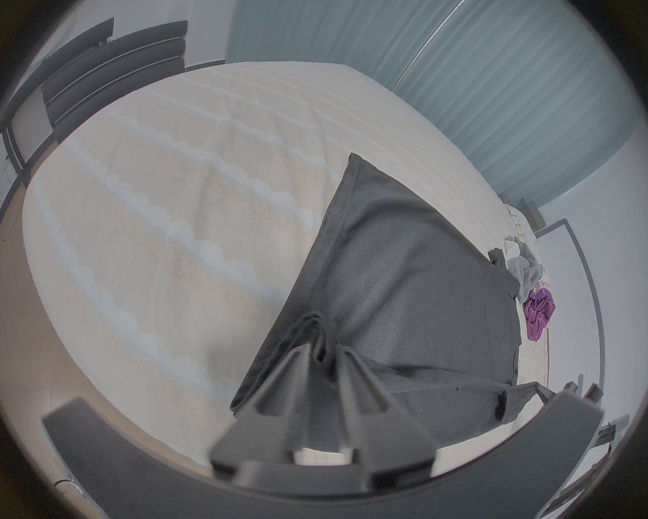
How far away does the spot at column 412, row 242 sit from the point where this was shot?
approx. 208 mm

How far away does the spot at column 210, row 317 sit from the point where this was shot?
approx. 102 mm

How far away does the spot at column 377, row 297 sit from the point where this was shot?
approx. 155 mm

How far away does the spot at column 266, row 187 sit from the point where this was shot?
approx. 157 mm

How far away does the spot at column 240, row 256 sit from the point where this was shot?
approx. 125 mm

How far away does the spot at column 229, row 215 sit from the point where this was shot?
approx. 132 mm

